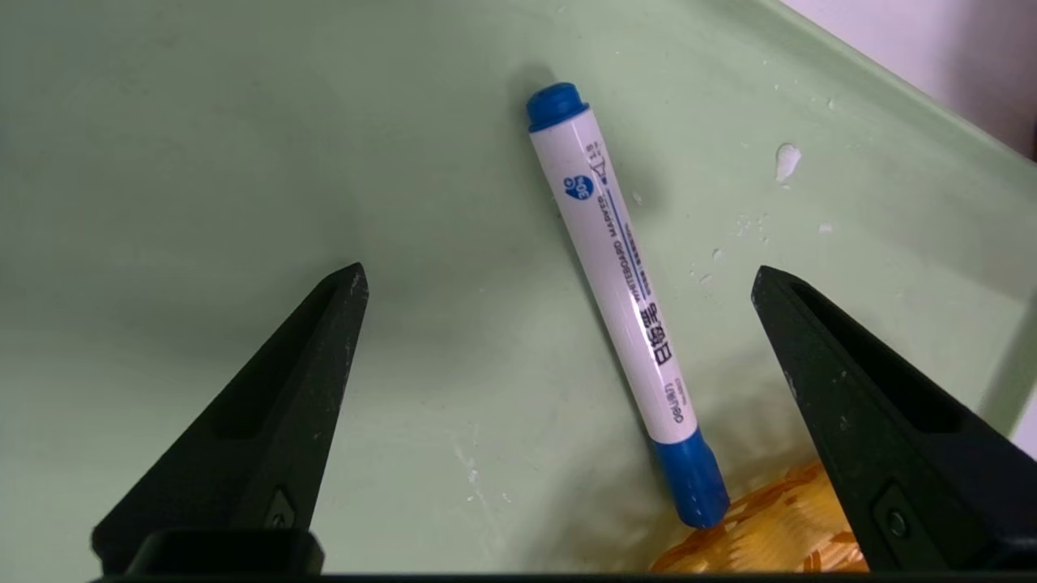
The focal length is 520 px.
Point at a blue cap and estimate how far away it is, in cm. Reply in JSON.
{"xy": [556, 104], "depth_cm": 12.4}
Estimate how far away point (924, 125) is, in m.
0.176
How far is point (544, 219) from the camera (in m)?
0.142
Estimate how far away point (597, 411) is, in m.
0.163
